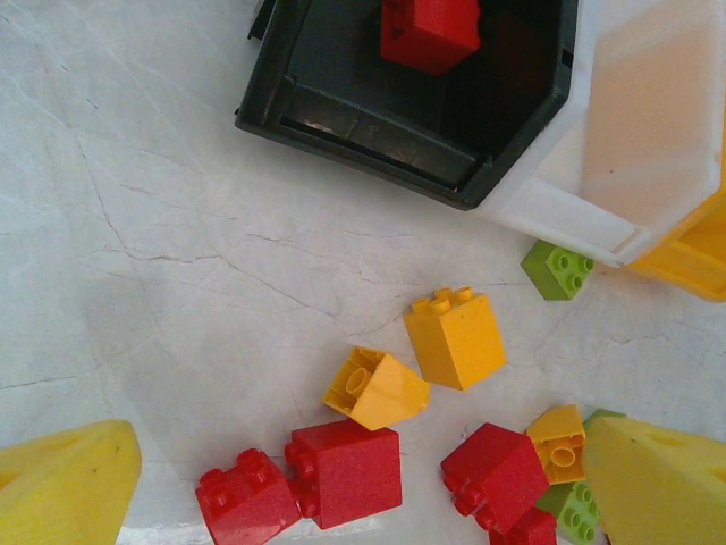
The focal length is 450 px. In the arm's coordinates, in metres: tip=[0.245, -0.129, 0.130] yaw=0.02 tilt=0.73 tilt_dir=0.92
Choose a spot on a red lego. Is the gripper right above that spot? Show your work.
Red lego: at (346, 464)
Where the gripper would land: (229, 378)
Error right in the image ~ 0.040 m
Error up in the image ~ -0.034 m
Image right, in the arm's axes = (cos(yaw), sin(yaw)) = (cos(0.02), sin(0.02)) = (1.000, 0.020)
Image up, in the arm's axes = (-sin(yaw), cos(yaw)) = (-0.020, 1.000)
Move = error right * image right + error up * image up = 0.040 * (1.000, 0.020) + (-0.034) * (-0.020, 1.000) = (0.041, -0.033) m
Target = tip + move = (0.245, -0.129) + (0.041, -0.033) = (0.286, -0.162) m
Length of the move = sqrt(0.041**2 + (-0.033)**2) = 0.053 m
Lined up (within 0.02 m)? 0.053 >= 0.02, so no
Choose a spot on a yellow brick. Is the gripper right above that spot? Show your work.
Yellow brick: at (457, 343)
Where the gripper would land: (229, 378)
Error right in the image ~ 0.098 m
Error up in the image ~ 0.013 m
Image right, in the arm's axes = (cos(yaw), sin(yaw)) = (cos(0.02), sin(0.02)) = (1.000, 0.020)
Image up, in the arm's axes = (-sin(yaw), cos(yaw)) = (-0.020, 1.000)
Move = error right * image right + error up * image up = 0.098 * (1.000, 0.020) + 0.013 * (-0.020, 1.000) = (0.098, 0.015) m
Target = tip + move = (0.245, -0.129) + (0.098, 0.015) = (0.343, -0.114) m
Length of the move = sqrt(0.098**2 + 0.015**2) = 0.099 m
Lined up (within 0.02 m)? 0.099 >= 0.02, so no
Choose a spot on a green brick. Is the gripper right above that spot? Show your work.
Green brick: at (558, 271)
Where the gripper would land: (229, 378)
Error right in the image ~ 0.185 m
Error up in the image ~ 0.052 m
Image right, in the arm's axes = (cos(yaw), sin(yaw)) = (cos(0.02), sin(0.02)) = (1.000, 0.020)
Image up, in the arm's axes = (-sin(yaw), cos(yaw)) = (-0.020, 1.000)
Move = error right * image right + error up * image up = 0.185 * (1.000, 0.020) + 0.052 * (-0.020, 1.000) = (0.184, 0.056) m
Target = tip + move = (0.245, -0.129) + (0.184, 0.056) = (0.429, -0.073) m
Length of the move = sqrt(0.184**2 + 0.056**2) = 0.192 m
Lined up (within 0.02 m)? 0.192 >= 0.02, so no
